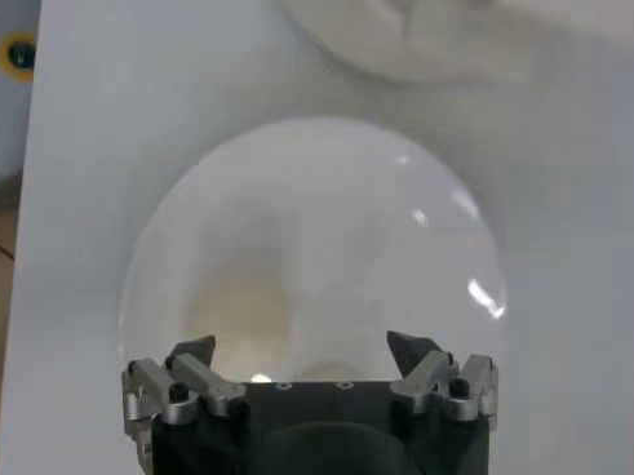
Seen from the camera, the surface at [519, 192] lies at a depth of 407 millimeters.
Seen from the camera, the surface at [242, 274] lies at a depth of 326 millimeters.
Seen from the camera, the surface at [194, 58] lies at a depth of 320 millimeters.
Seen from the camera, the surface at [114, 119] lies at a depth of 303 millimeters.
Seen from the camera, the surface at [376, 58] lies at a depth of 349 millimeters.
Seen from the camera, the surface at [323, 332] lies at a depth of 347 millimeters.
